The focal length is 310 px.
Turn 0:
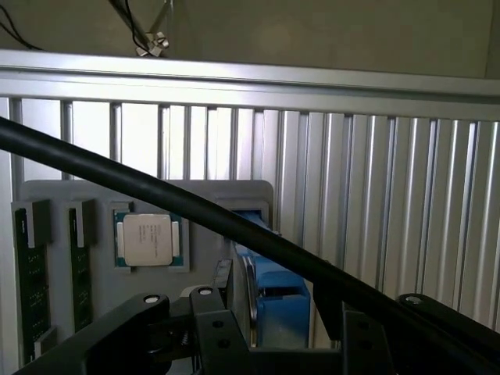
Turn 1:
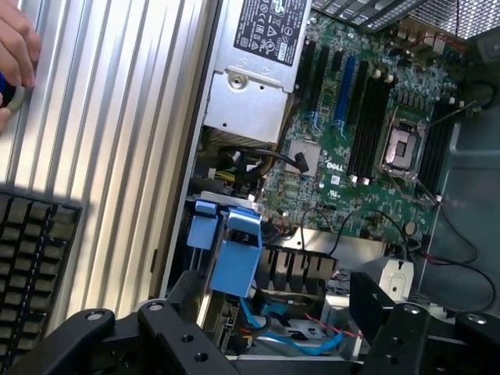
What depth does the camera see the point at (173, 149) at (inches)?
15.8

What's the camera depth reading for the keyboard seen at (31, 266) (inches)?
13.3

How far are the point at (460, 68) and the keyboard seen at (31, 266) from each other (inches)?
25.9

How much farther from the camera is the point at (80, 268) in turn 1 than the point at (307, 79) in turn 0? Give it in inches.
4.8

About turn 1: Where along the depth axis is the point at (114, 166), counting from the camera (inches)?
15.2

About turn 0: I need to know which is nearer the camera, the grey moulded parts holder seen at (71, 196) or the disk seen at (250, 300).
disk

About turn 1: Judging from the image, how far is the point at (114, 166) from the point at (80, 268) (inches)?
5.4

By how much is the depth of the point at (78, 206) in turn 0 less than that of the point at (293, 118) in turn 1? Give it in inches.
7.3

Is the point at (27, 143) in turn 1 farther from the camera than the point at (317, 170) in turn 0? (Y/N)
Y

